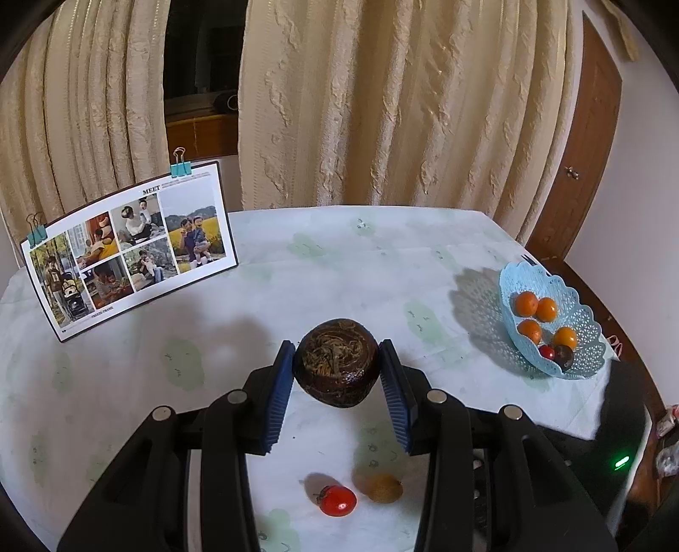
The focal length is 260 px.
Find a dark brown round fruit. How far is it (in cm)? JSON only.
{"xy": [338, 374], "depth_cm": 10.2}
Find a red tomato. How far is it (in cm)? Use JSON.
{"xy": [338, 501], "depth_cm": 13.4}
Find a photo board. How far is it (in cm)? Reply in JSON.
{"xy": [127, 251], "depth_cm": 23.3}
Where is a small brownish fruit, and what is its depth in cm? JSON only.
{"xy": [384, 488], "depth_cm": 14.3}
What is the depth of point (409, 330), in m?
0.289
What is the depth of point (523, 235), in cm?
92.6
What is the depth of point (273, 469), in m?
0.163
